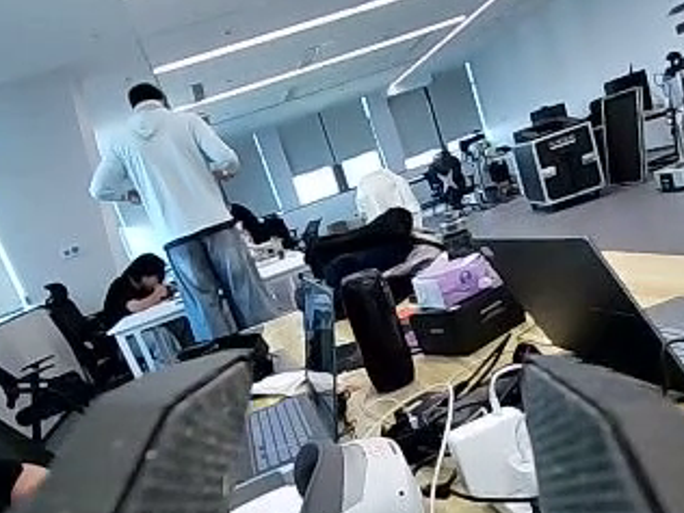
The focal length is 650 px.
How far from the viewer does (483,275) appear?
1.304m

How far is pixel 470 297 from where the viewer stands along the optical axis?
1.279 metres

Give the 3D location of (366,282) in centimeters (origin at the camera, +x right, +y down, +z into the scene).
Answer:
(4.5, 4.7, 118.2)

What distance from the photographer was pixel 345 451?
24.53 inches

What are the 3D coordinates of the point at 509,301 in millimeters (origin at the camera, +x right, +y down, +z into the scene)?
(335, 89, 1289)

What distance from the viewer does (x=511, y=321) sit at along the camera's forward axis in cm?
129.0

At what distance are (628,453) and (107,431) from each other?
0.180ft

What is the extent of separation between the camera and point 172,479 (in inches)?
2.74

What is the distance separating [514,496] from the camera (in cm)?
58.8

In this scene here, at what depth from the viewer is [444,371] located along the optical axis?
3.927ft

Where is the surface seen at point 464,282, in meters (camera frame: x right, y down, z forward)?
(0.241, 0.050, 1.285)

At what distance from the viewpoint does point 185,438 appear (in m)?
0.073

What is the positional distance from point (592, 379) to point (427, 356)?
4.167 feet

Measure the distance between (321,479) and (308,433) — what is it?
0.502m

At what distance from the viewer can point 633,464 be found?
0.061 m
